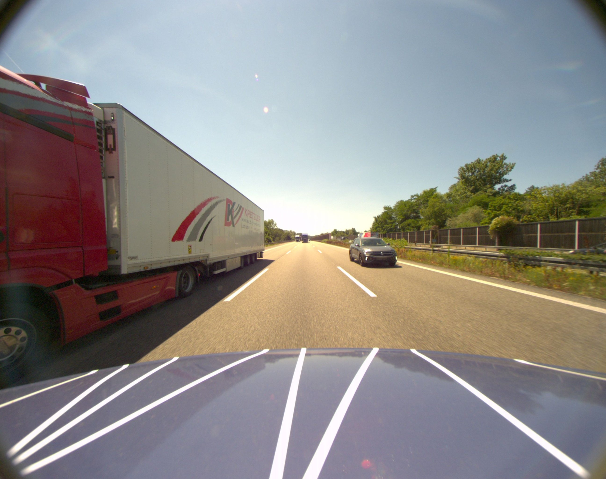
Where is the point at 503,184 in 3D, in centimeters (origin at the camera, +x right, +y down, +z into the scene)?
(5684, -1627, 6081)

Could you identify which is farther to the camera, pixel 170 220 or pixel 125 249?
pixel 170 220

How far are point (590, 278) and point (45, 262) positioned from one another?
490 inches

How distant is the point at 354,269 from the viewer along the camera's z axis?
1095 centimetres

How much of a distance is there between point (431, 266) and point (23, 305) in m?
13.5

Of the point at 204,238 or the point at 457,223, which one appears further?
the point at 457,223

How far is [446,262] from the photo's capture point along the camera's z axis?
467 inches

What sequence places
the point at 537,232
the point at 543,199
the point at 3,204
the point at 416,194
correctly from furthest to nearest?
the point at 416,194 → the point at 543,199 → the point at 537,232 → the point at 3,204

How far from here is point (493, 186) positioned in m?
62.4

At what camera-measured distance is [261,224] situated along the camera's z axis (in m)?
16.2

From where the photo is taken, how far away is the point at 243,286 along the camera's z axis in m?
7.79

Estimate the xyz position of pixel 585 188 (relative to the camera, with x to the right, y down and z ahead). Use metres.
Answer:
(38.79, -7.38, 29.37)

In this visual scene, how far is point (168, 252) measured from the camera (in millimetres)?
5087

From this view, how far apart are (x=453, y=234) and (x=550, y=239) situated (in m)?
16.7

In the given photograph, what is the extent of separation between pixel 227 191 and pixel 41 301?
22.1ft

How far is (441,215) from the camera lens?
52.4m

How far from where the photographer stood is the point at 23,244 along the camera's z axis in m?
2.51

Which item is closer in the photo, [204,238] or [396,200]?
[204,238]

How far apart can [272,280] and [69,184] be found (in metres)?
6.43

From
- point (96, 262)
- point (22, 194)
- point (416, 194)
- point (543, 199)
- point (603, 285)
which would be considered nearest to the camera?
point (22, 194)

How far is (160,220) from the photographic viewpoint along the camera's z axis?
4.84m

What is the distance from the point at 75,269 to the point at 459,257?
45.7 feet

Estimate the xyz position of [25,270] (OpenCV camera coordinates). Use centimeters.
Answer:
(-331, 34, 252)
